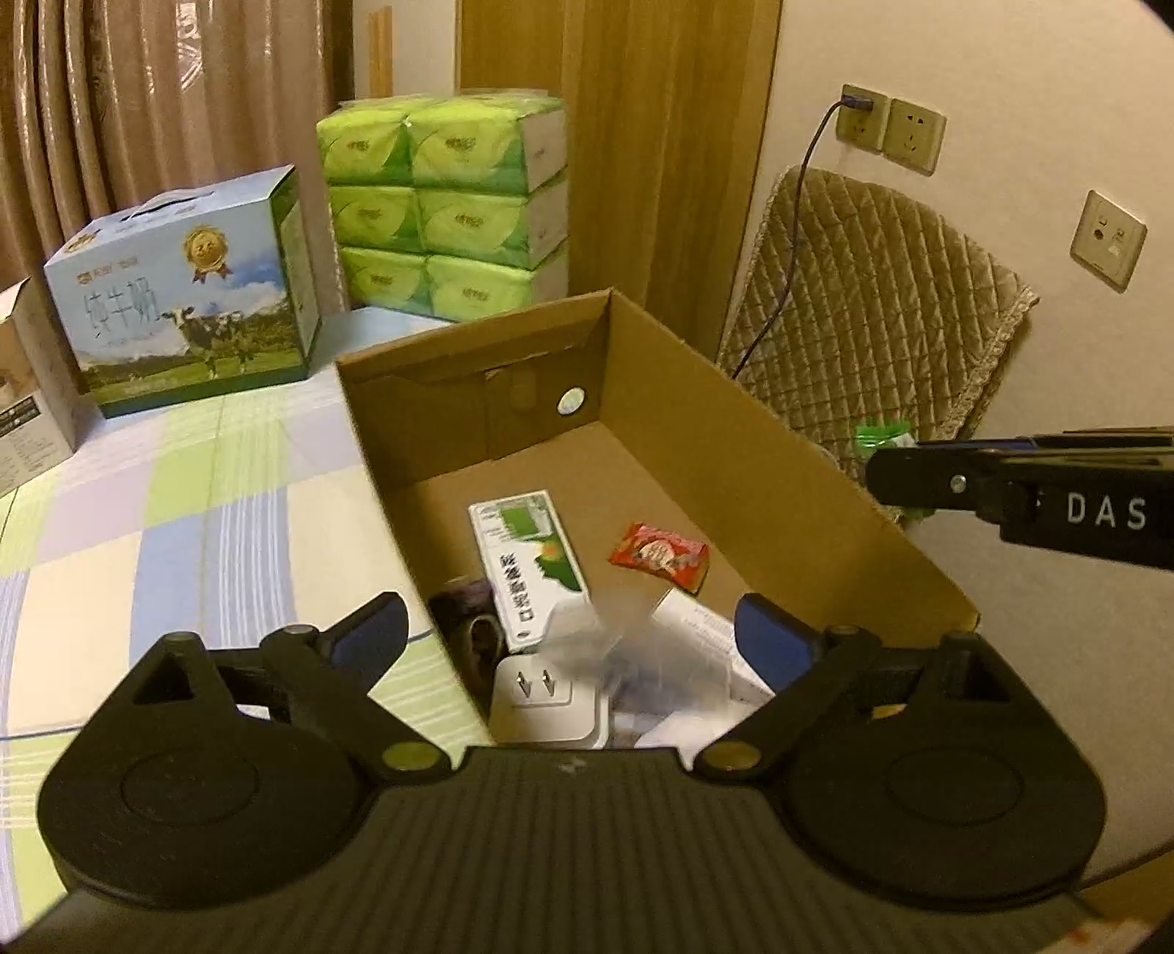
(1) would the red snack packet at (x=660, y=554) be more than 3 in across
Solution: no
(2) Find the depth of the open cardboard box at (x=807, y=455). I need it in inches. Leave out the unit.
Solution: 11.3
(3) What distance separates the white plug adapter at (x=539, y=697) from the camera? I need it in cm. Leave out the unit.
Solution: 26.7
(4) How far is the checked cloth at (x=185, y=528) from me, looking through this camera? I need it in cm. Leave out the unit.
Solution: 37.3
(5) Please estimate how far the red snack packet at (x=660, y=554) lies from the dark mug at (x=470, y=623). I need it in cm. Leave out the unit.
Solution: 14.8
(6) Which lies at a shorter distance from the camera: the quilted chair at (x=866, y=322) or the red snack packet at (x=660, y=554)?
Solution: red snack packet
